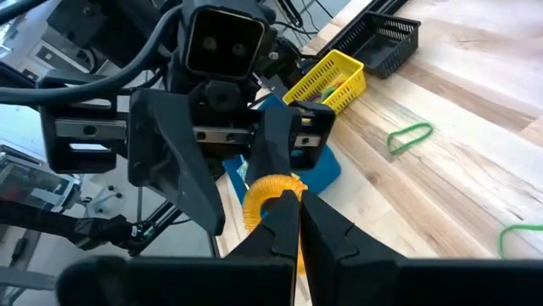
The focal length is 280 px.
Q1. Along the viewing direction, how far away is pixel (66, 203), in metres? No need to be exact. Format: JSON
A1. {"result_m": 2.96}

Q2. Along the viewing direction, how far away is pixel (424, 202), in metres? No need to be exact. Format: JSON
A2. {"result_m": 0.37}

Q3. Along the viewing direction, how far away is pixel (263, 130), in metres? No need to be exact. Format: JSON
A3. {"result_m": 0.17}

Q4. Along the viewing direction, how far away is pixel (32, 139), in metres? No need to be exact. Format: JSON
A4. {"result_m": 3.00}

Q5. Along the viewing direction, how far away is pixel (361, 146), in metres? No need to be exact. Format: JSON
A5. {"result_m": 0.48}

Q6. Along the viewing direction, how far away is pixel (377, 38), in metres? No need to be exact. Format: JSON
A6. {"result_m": 0.60}

